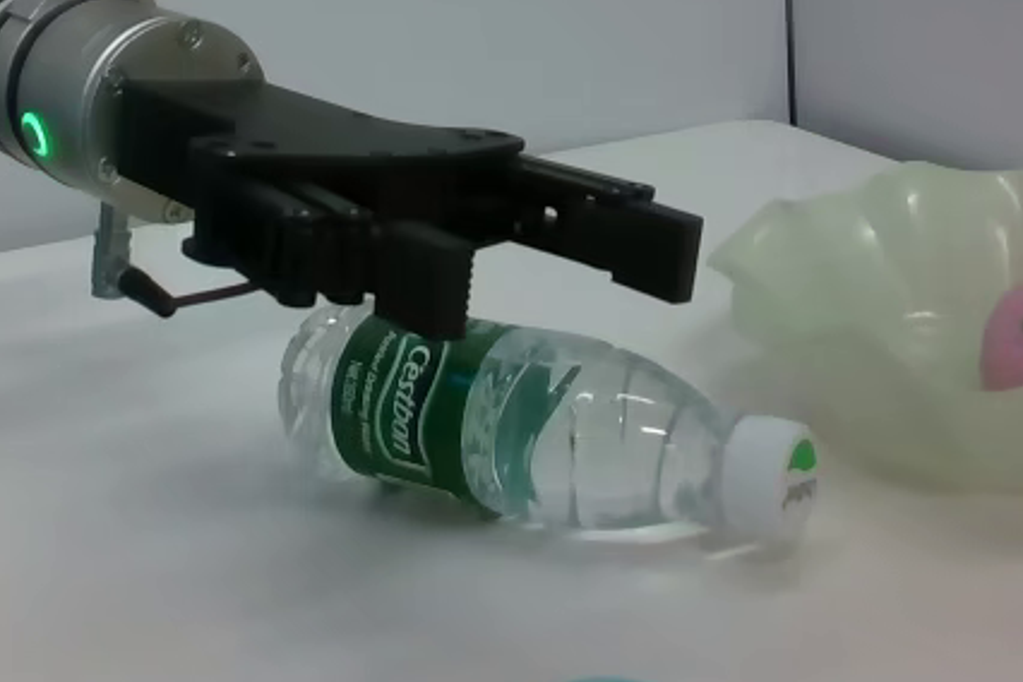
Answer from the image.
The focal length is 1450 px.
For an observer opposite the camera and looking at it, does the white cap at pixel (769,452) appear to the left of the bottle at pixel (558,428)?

yes

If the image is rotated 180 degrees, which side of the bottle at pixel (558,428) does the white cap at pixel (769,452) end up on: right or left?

left

